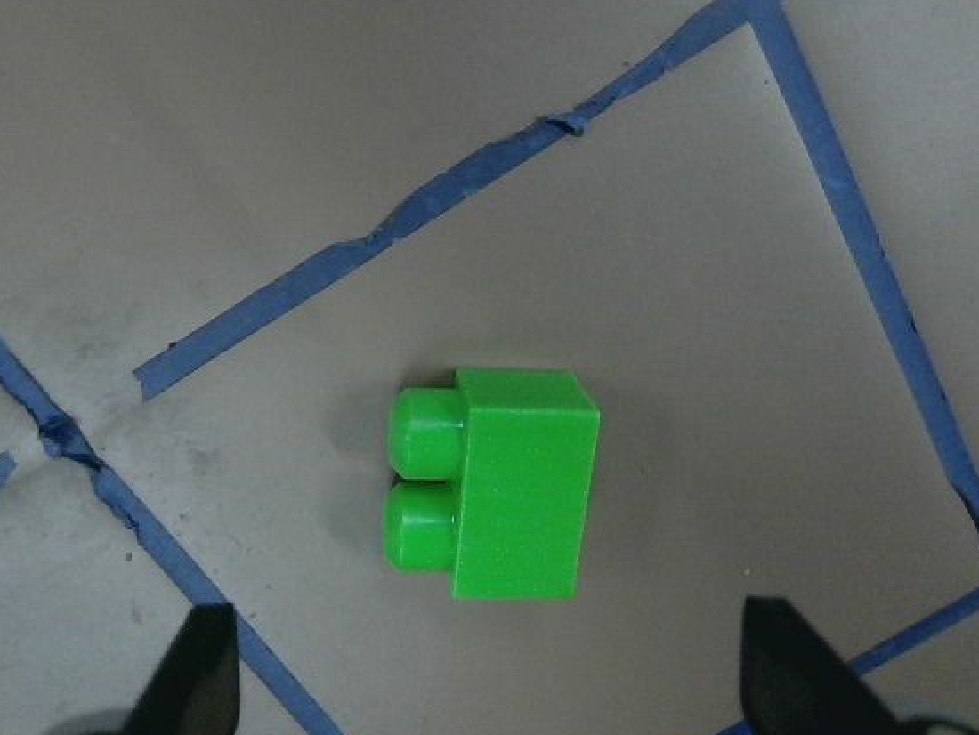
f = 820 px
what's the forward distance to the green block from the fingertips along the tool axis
About 0.074 m, forward only.

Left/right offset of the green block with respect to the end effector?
I'd say 0.007 m to the right.

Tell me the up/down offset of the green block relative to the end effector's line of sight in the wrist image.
Nudge it 0.015 m up.

